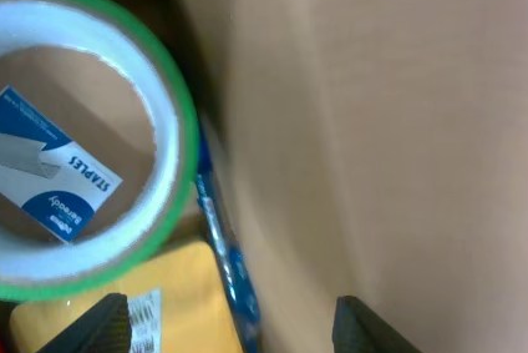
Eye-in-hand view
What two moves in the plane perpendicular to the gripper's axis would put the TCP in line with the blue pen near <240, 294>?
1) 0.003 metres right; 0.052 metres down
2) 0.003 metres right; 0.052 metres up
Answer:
1
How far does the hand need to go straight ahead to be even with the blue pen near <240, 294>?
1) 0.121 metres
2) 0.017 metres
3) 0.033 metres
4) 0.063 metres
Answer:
4
